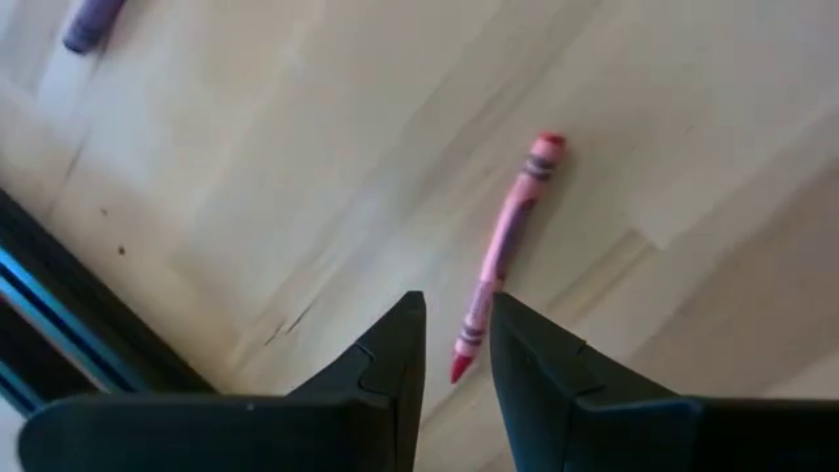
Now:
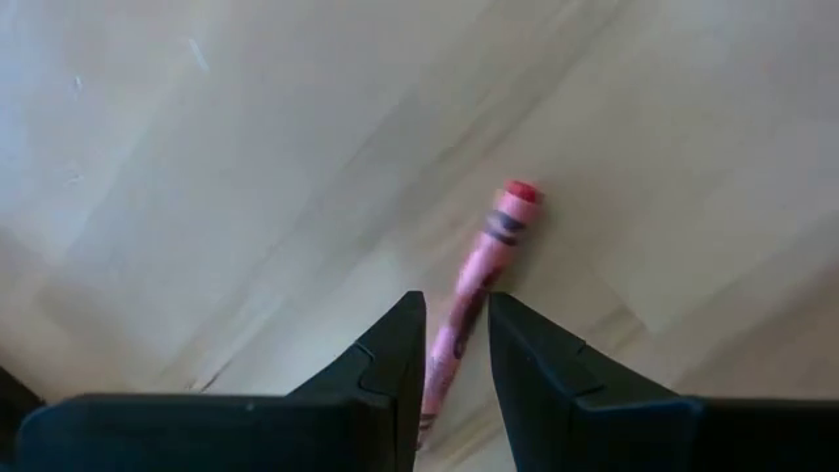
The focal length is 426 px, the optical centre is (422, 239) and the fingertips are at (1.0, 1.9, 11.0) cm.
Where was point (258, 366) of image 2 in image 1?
[336, 304]
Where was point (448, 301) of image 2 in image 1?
[494, 229]
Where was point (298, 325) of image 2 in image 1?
[369, 266]
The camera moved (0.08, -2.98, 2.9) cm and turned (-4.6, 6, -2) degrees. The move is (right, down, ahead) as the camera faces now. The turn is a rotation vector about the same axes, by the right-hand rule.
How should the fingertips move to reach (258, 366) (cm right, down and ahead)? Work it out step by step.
Same point in image 1: (336, 304)
Lens distortion: small
Corrected for the turn = (336, 304) rotated by (4.6, -6, 2) degrees = (288, 267)
Shift in y = 267 − 366 = -99 px
Pixels from centre = 267 − 239 = 28 px
Depth = (focal length × move down − pixels from centre × move ahead) / shift = (426 × (-2.98) − 28 × 2.9) / (-99) = (-1269.48 − 81.2) / (-99) = -1350.68 / (-99) = 13.6 cm
Right of the camera = (x − centre x) × depth / focal length = (258 − 422) × 13.6 / 426 = -5.2 cm
Down from the camera = (y − centre y) × depth / focal length = (366 − 239) × 13.6 / 426 = 4.1 cm
Offset = (right, down, depth) − fingertips = (-5.2, 4.1, 13.6) − (1.0, 1.9, 11.0) = (-6.2, 2.2, 2.6) cm
Would the fingertips close on that exact spot? no
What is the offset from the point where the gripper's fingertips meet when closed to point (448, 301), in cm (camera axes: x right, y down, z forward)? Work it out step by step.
Same point in image 1: (494, 229)
Lens distortion: small
Corrected for the turn = (494, 229) rotated by (4.6, -6, 2) degrees = (450, 197)
Shift in y = 197 − 301 = -104 px
Pixels from centre = 197 − 239 = -42 px
Depth = (focal length × move down − pixels from centre × move ahead) / shift = (426 × (-2.98) − (-42) × 2.9) / (-104) = (-1269.48 − (-121.8)) / (-104) = -1147.68 / (-104) = 11.0 cm
Right of the camera = (x − centre x) × depth / focal length = (448 − 422) × 11.0 / 426 = 0.7 cm
Down from the camera = (y − centre y) × depth / focal length = (301 − 239) × 11.0 / 426 = 1.6 cm
Offset = (right, down, depth) − fingertips = (0.7, 1.6, 11.0) − (1.0, 1.9, 11.0) = (-0.3, -0.3, 0.0) cm
Would the fingertips close on that exact spot? yes
